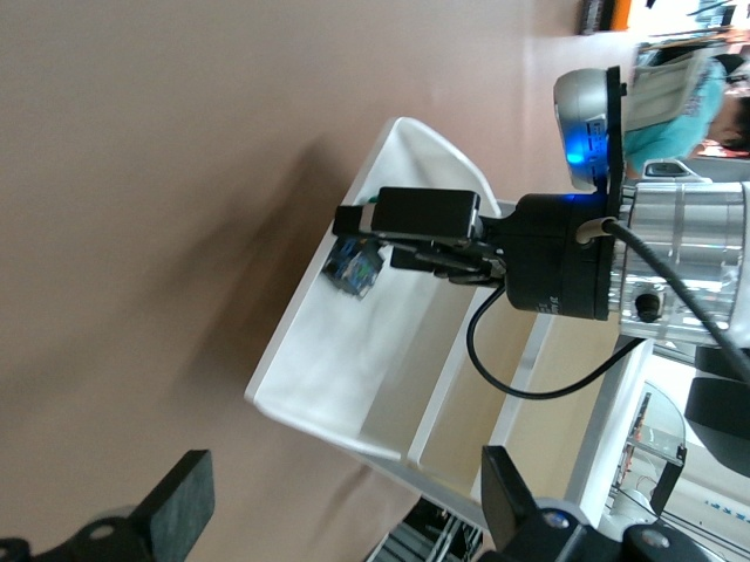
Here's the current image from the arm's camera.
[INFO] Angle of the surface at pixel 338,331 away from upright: 88°
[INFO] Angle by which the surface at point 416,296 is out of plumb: 48°
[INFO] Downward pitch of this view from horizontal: 35°
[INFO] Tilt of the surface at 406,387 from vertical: 10°
